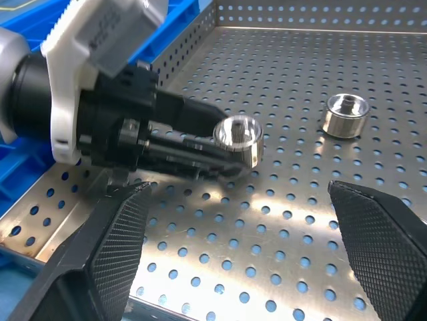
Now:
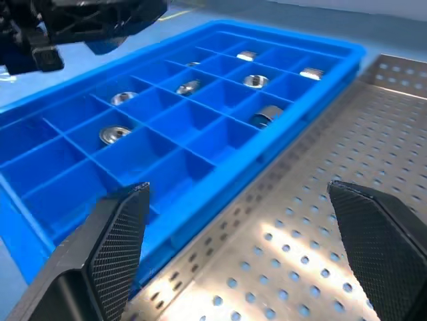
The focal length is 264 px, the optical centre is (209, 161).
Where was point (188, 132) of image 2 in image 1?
hidden
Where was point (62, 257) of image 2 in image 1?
on the gripper
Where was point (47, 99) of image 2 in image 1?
out of view
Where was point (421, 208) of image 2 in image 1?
[251, 100]
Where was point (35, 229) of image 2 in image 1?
out of view
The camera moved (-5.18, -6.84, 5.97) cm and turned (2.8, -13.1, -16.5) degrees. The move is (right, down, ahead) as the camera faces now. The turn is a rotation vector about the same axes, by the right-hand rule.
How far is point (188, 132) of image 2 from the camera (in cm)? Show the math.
In image 1: hidden, so can't triangulate
Depth by eye ≈ 29.6 cm
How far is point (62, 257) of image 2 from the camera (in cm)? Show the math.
In image 1: it moves with the camera, so can't triangulate
Depth by eye ≈ 6.0 cm
